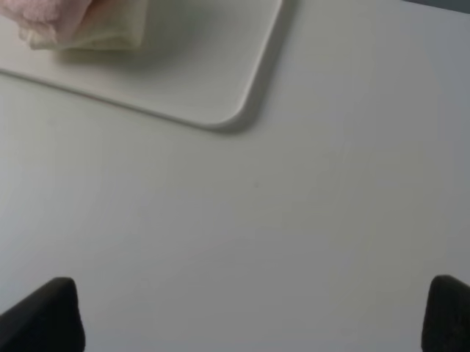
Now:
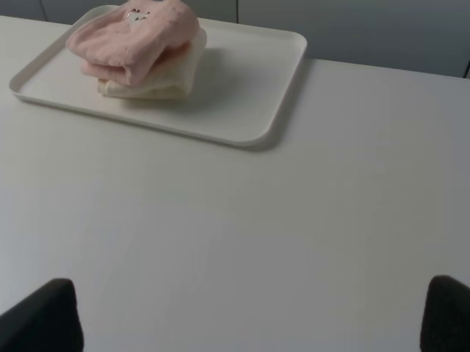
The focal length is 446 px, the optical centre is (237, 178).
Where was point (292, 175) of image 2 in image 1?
[267, 174]
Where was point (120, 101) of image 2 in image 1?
[52, 53]
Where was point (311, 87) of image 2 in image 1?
[298, 38]
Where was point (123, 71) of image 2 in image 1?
[45, 26]
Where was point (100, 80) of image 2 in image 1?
[20, 25]
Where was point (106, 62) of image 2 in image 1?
[21, 14]
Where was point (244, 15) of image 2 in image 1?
out of view
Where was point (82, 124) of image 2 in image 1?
[2, 88]
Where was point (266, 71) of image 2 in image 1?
[241, 9]
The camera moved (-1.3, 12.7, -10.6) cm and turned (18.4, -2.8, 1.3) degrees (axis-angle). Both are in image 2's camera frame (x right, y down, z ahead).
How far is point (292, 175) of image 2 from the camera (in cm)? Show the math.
In image 1: (267, 174)
Lens distortion: small
Without the rotation = (267, 174) rotated by (-18.4, 2.8, -1.3) degrees = (293, 321)
Disparity in y = 321 - 175 = 146 px
Pixels from centre = 321 - 178 = 143 px
Depth = (focal length * move down - pixels from centre * move ahead) / disparity = (446 * 12.7 - 143 * (-10.6)) / 146 = (5664.2 - (-1515.8)) / 146 = 7180 / 146 = 49.2 cm
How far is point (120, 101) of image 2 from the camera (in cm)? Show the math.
In image 1: (52, 53)
Lens distortion: small
Without the rotation = (52, 53) rotated by (-18.4, 2.8, -1.3) degrees = (82, 204)
Disparity in y = 204 - 101 = 103 px
Pixels from centre = 204 - 178 = 26 px
Depth = (focal length * move down - pixels from centre * move ahead) / disparity = (446 * 12.7 - 26 * (-10.6)) / 103 = (5664.2 - (-275.6)) / 103 = 5939.8 / 103 = 57.7 cm
